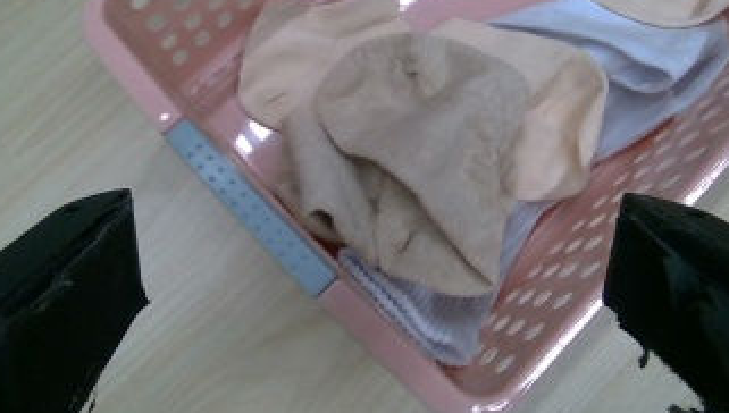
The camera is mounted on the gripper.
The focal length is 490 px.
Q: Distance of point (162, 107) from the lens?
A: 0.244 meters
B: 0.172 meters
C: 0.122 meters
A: B: 0.172 meters
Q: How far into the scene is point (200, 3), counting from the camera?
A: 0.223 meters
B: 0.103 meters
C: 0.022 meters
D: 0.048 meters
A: A: 0.223 meters
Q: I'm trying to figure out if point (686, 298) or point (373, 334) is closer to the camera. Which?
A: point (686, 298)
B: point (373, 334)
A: A: point (686, 298)
